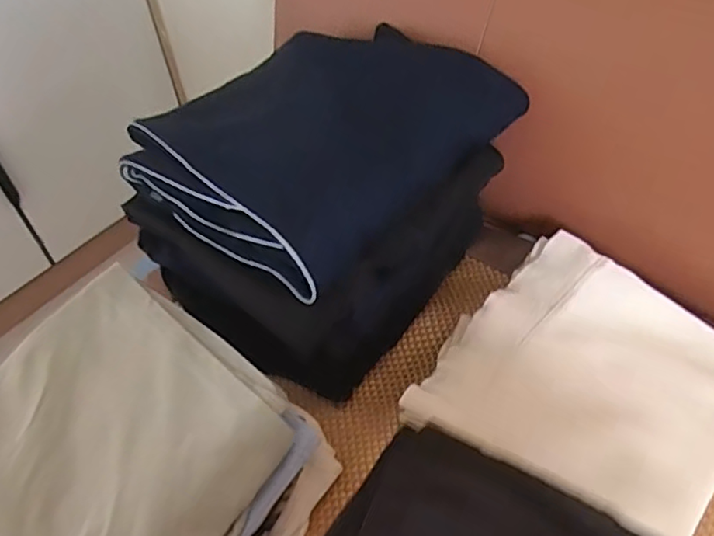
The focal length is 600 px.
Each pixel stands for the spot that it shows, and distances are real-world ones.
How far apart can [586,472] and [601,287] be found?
0.532ft

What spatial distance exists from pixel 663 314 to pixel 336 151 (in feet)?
1.016

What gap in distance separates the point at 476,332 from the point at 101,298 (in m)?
0.331

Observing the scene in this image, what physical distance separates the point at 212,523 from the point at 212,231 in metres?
0.222

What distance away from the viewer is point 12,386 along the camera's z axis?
0.489 m

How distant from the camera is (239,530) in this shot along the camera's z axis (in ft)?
1.336

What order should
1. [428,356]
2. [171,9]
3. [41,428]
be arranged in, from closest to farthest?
[41,428]
[428,356]
[171,9]

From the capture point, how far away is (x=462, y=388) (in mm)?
498

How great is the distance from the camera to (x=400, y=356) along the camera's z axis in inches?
22.29

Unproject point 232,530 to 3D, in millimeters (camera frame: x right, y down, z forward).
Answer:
(-84, 176, 403)

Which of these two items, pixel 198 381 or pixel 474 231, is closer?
pixel 198 381

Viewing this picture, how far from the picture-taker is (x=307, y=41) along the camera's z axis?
611 mm

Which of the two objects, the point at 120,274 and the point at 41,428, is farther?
the point at 120,274

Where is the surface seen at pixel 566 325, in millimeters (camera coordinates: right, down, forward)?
(180, 50, 517)

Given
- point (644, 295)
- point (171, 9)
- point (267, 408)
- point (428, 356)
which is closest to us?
point (267, 408)

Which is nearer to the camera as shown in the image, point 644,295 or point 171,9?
point 644,295

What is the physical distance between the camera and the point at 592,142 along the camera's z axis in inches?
24.77

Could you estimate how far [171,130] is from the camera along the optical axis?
524 mm

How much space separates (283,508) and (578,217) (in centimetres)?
42.0

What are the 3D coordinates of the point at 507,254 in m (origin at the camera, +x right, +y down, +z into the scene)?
(0.161, -0.015, 0.642)

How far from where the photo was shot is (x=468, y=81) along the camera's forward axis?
0.532m

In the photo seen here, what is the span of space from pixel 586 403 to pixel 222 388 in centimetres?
28.5

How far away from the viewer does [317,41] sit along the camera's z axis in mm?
606
